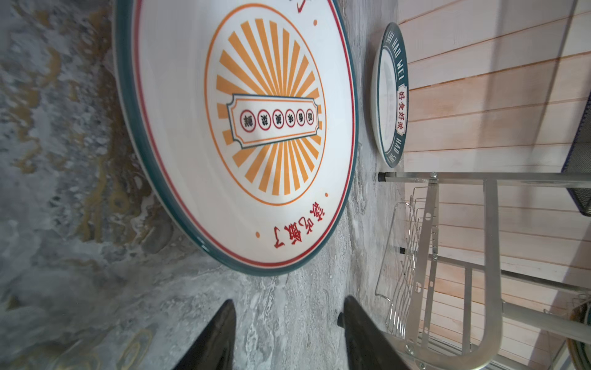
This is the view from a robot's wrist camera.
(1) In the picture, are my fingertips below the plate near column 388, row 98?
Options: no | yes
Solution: yes
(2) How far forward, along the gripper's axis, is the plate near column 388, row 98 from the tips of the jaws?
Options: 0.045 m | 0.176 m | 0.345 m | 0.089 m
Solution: 0.345 m
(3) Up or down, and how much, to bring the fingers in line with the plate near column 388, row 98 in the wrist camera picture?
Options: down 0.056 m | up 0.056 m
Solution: up 0.056 m
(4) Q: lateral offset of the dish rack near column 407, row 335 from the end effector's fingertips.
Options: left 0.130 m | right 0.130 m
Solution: right 0.130 m
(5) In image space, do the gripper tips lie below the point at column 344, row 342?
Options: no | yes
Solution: no
